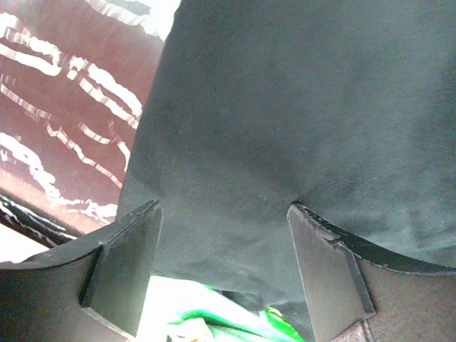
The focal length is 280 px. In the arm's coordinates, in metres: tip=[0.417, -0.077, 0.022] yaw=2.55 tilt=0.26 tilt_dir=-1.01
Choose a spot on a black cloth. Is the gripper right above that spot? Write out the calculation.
Black cloth: pixel (286, 107)
Spot straight below the gripper: (227, 202)
Offset right in the image: about 0.023 m
Offset up in the image: about 0.060 m
Image right, in the arm's axes = (cos(yaw), sin(yaw)) = (cos(2.55), sin(2.55)) = (-0.830, 0.558)
Image up, in the arm's axes = (-sin(yaw), cos(yaw)) = (-0.558, -0.830)
Move = offset right * image right + offset up * image up = 0.023 * (-0.830, 0.558) + 0.060 * (-0.558, -0.830) = (-0.053, -0.037) m
New position = tip + move = (0.417, -0.077) + (-0.053, -0.037) = (0.364, -0.114) m
Length of the move = sqrt((-0.053)^2 + (-0.037)^2) = 0.065 m
Lined up (within 0.02 m)? 0.065 >= 0.02, so no
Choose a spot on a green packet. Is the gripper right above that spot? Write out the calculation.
Green packet: pixel (214, 313)
Spot straight below the gripper: (227, 202)
Offset right in the image: about -0.013 m
Offset up in the image: about -0.188 m
Image right, in the arm's axes = (cos(yaw), sin(yaw)) = (cos(2.55), sin(2.55)) = (-0.830, 0.558)
Image up, in the arm's axes = (-sin(yaw), cos(yaw)) = (-0.558, -0.830)
Move = offset right * image right + offset up * image up = -0.013 * (-0.830, 0.558) + (-0.188) * (-0.558, -0.830) = (0.116, 0.149) m
New position = tip + move = (0.417, -0.077) + (0.116, 0.149) = (0.533, 0.072) m
Length of the move = sqrt(0.116^2 + 0.149^2) = 0.189 m
Lined up (within 0.02 m)? 0.189 >= 0.02, so no
